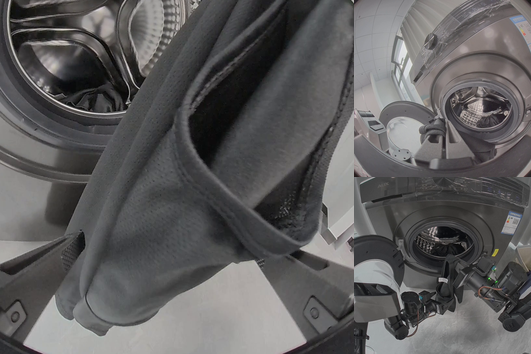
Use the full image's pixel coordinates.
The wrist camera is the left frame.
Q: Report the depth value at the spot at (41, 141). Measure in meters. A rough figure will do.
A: The camera is 0.17 meters from the spot at (41, 141).
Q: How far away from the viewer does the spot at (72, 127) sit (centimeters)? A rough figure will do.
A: Somewhere near 19 centimeters.
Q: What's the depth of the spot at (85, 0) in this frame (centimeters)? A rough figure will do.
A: Somewhere near 21 centimeters.
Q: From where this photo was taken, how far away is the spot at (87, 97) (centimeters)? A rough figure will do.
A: 30 centimeters or so.
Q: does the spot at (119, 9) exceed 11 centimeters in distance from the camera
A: yes
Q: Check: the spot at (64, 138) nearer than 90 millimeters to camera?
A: no
